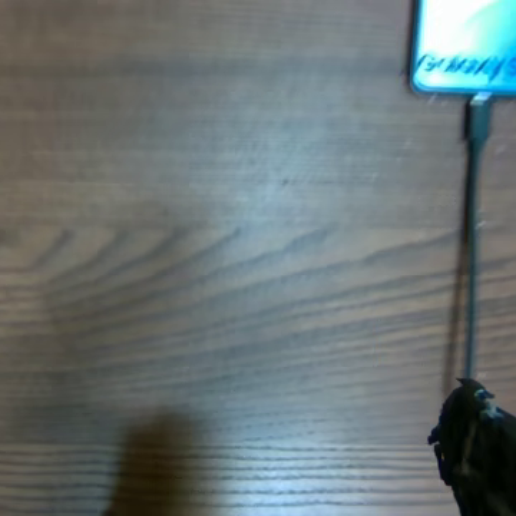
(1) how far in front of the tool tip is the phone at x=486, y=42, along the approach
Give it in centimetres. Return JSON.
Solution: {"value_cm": 19.1}
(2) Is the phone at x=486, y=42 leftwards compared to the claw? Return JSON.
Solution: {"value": false}
